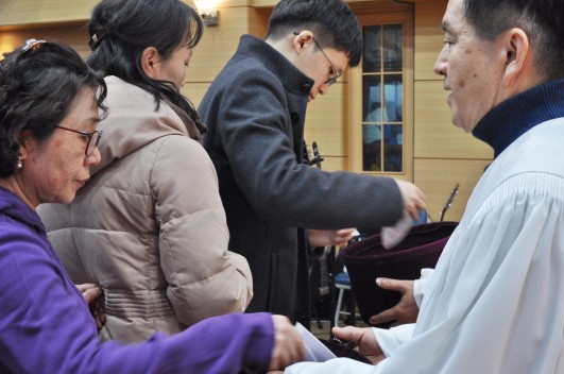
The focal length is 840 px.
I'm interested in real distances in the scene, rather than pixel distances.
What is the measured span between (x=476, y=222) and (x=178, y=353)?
460mm

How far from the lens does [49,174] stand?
56.1 inches

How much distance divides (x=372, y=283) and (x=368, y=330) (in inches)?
12.2

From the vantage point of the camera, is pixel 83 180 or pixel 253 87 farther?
pixel 253 87

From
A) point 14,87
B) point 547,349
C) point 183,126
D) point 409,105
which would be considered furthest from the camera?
point 409,105

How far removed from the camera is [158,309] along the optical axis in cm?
187

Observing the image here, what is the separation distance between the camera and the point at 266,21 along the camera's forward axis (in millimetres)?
7449

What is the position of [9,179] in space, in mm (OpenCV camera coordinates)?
(-452, -13, 1398)

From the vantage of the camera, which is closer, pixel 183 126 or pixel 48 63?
pixel 48 63

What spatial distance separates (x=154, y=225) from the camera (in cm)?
184

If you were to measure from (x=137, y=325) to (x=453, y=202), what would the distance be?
5012 millimetres

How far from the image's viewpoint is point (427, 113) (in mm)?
6828

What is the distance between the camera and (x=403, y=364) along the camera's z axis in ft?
3.80

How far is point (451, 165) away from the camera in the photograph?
6.75m

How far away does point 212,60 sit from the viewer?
24.5ft

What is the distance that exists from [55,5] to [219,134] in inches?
276

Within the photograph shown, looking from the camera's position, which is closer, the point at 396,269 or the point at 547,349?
the point at 547,349

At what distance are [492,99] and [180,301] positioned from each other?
842 millimetres

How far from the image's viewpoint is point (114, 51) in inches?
76.7

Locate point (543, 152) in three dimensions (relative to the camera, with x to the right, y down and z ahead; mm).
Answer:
(364, -48, 1176)

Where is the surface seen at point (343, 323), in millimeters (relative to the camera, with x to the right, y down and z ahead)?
(453, 1003, 6255)

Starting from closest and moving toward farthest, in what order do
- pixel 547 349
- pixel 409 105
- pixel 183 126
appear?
pixel 547 349 → pixel 183 126 → pixel 409 105

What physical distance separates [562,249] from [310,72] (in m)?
1.34
